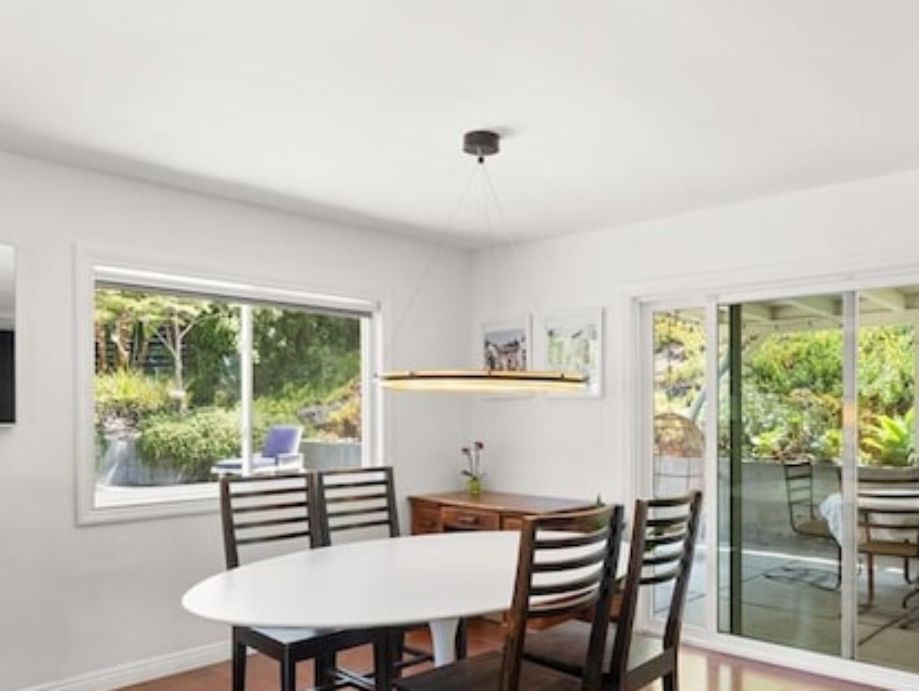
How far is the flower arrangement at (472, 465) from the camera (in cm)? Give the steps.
Edges: (474, 440), (473, 496)
Real size ≈ 36.8 cm
Apparent size = √((474 − 473)² + (496 − 440)²) = 56 px
Focal length ≈ 790 px
Distance from the camera = focal length × real size ÷ apparent size = 790 × 36.8 ÷ 56 = 519.1 cm
